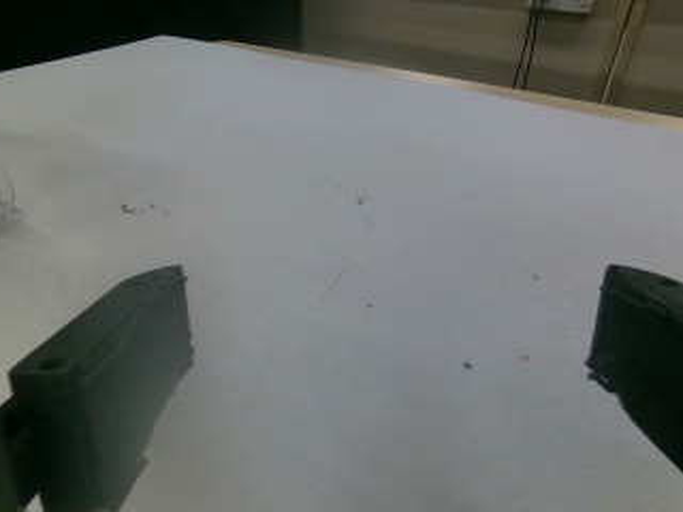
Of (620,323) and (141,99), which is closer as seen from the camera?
(620,323)

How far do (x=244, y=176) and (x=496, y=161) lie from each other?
0.540 ft

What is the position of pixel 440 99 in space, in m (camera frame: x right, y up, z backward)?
(0.088, 0.138, -0.407)

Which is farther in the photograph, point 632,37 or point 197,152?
point 632,37

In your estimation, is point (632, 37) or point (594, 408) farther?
point (632, 37)

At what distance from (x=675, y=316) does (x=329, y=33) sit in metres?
1.718

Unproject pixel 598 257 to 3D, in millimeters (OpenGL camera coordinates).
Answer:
(124, -1, -221)

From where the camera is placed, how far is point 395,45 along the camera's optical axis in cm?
152.1

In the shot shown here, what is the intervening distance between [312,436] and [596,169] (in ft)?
0.843

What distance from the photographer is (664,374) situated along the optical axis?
0.244 ft

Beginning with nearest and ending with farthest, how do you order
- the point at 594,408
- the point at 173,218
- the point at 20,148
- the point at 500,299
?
1. the point at 594,408
2. the point at 500,299
3. the point at 173,218
4. the point at 20,148

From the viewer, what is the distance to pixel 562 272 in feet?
0.694

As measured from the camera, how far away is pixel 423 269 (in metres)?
0.213

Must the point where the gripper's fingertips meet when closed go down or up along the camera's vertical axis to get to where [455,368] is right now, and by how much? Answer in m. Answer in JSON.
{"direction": "down", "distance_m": 0.034}

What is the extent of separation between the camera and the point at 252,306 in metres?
0.194

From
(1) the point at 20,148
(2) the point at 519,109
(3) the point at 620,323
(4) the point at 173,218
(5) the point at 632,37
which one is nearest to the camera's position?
(3) the point at 620,323

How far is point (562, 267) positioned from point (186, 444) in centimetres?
17.5

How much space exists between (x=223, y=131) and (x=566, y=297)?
0.265 meters

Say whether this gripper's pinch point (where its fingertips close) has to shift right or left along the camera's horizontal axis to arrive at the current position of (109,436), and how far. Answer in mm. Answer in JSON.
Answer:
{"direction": "left", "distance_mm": 44}

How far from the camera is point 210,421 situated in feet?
0.491

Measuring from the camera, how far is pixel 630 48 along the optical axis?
1228 mm

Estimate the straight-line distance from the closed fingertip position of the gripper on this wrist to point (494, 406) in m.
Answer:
0.073

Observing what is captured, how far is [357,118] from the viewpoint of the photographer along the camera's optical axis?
0.370 metres

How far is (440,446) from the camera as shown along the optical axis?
0.142 m

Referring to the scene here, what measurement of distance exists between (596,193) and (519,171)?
0.047 m

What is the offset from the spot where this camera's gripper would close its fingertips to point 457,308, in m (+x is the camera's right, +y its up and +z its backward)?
(0.038, -0.015, -0.080)

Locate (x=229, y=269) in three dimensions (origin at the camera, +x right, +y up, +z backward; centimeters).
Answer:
(-5.1, -0.6, -21.4)
